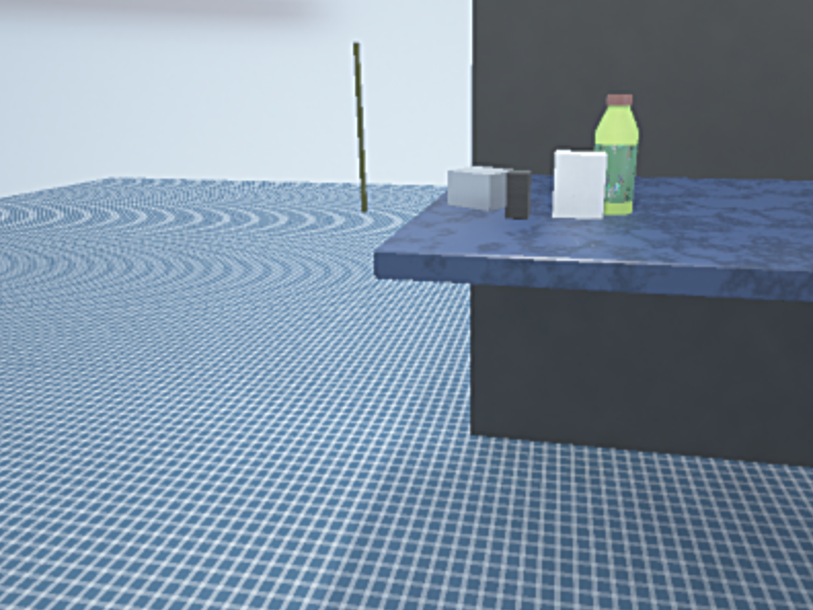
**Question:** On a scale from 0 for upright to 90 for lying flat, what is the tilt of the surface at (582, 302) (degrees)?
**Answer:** 0

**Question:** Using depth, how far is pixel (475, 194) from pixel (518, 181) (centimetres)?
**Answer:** 8.8

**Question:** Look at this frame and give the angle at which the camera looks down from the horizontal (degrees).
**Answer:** 20

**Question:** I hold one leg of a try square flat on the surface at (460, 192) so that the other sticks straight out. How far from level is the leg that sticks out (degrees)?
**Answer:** 0

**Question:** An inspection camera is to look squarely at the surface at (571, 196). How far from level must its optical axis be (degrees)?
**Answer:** 0

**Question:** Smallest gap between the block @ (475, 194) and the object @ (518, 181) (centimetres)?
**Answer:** 3.6

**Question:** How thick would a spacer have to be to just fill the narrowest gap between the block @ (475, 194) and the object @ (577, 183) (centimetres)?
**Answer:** 7.1

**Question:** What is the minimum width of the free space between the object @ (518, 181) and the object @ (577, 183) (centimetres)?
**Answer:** 2.8

